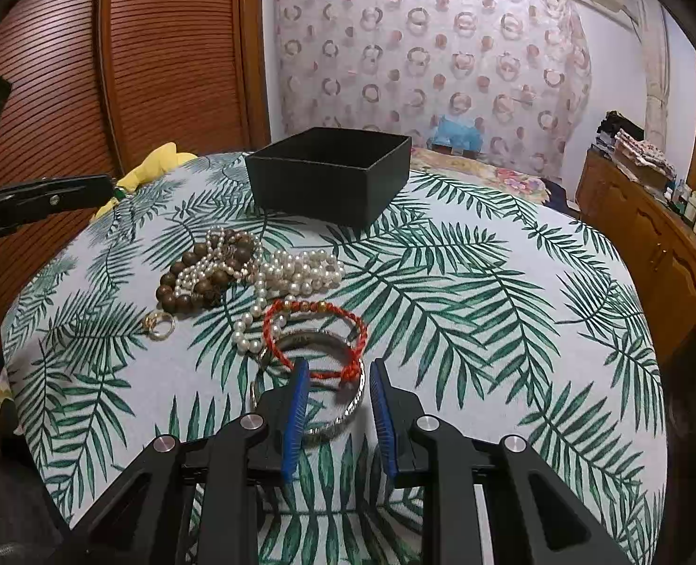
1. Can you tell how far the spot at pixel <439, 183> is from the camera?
0.327 m
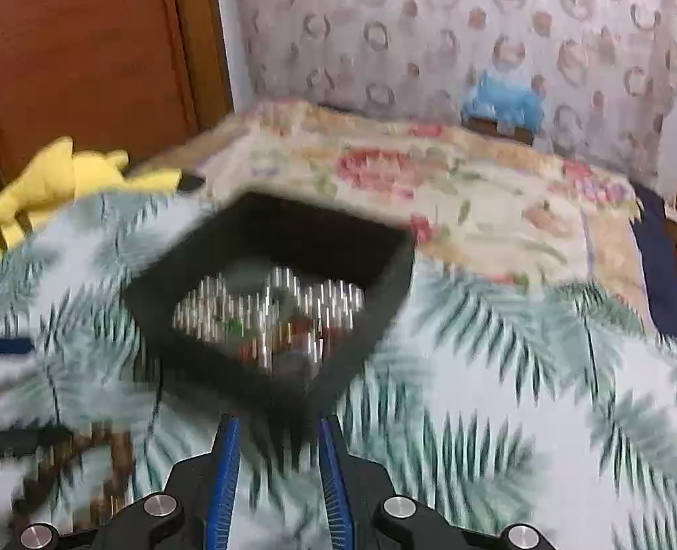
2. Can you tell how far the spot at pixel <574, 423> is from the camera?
0.200 m
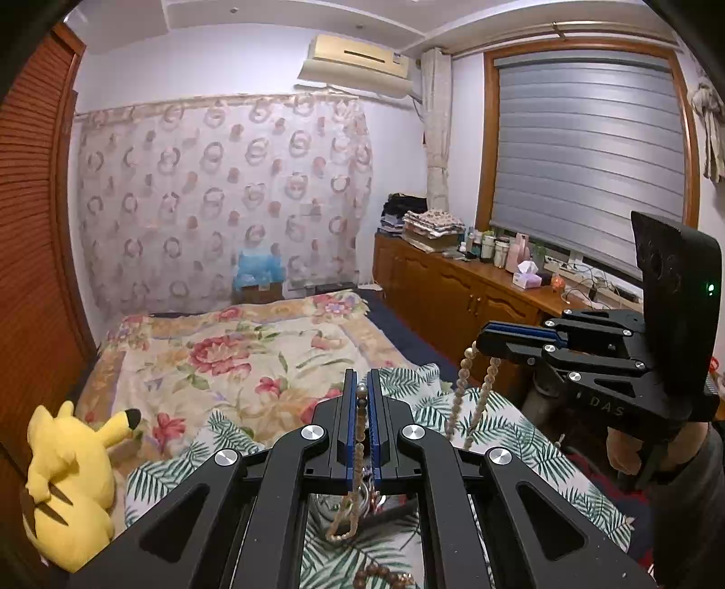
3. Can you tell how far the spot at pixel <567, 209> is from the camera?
1.277 m
